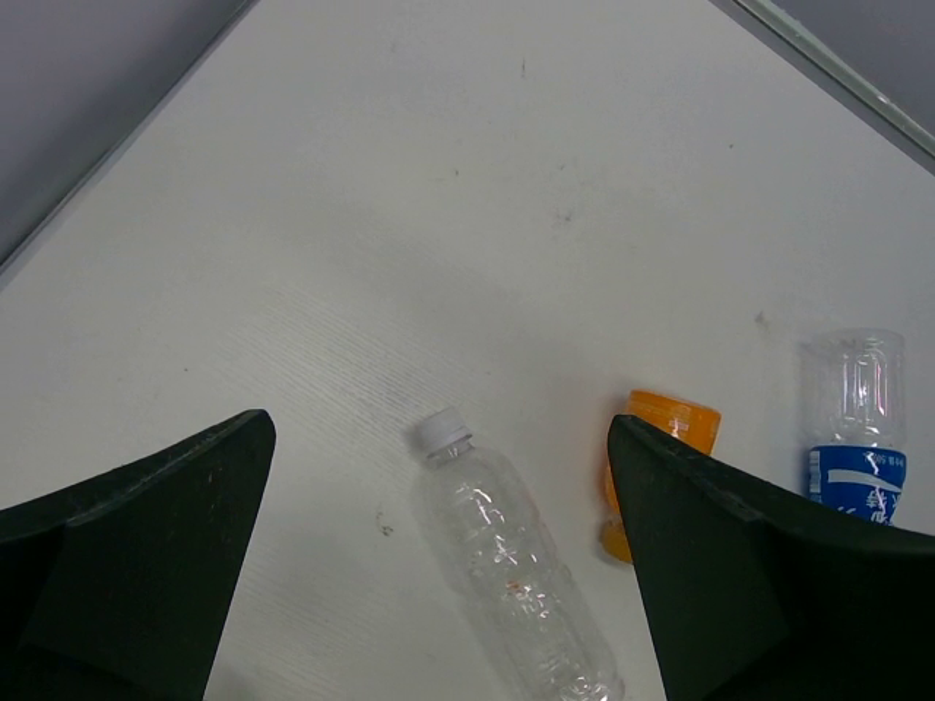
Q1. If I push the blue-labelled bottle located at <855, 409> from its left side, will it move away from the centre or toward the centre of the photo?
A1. away from the centre

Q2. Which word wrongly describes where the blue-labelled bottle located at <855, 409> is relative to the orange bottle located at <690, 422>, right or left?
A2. left

